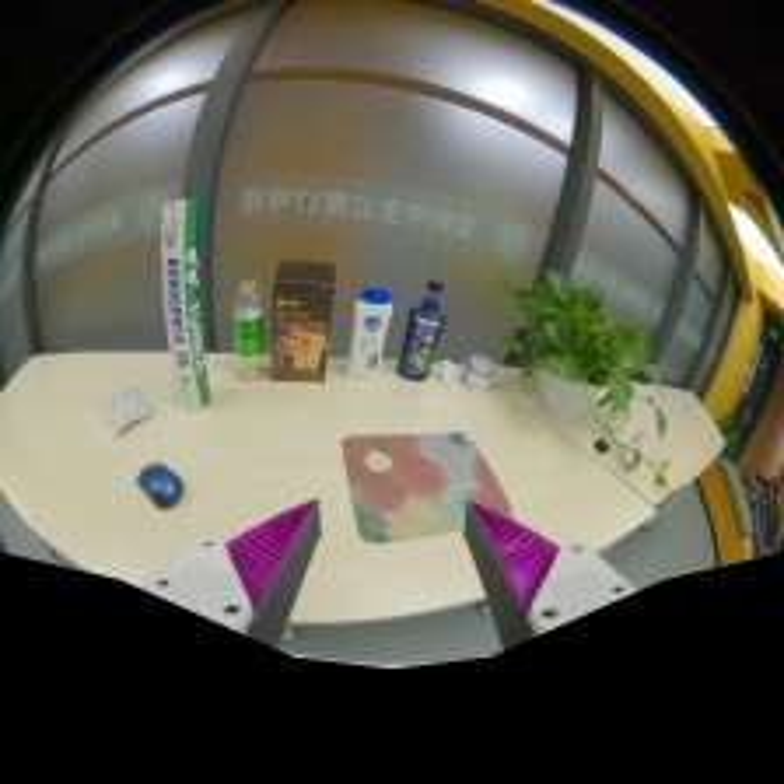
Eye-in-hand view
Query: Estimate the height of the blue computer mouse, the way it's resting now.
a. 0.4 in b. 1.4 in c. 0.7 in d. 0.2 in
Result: b
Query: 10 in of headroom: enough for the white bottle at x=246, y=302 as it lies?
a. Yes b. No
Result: a
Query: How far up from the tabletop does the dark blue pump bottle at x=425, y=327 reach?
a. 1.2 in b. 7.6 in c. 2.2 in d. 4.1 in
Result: b
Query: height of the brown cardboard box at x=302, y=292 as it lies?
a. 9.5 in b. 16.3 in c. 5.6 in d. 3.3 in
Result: a
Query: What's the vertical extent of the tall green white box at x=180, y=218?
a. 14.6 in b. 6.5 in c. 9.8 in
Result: a
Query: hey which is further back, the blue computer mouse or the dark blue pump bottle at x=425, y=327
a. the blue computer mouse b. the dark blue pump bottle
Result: b
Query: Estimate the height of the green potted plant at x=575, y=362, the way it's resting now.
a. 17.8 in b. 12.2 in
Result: b
